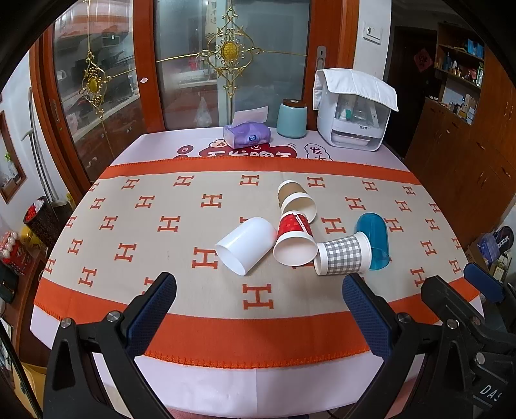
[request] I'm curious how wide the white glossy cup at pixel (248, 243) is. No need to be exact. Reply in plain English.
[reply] A gripper closing on the white glossy cup at pixel (248, 243) needs an opening of about 0.06 m.
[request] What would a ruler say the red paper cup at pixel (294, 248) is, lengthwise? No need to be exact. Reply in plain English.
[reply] The length of the red paper cup at pixel (294, 248) is about 0.09 m.
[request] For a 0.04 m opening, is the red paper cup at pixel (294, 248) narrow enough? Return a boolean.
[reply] false
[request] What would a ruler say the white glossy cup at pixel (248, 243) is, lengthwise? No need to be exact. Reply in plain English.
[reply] The object referred to as the white glossy cup at pixel (248, 243) is roughly 0.10 m long.
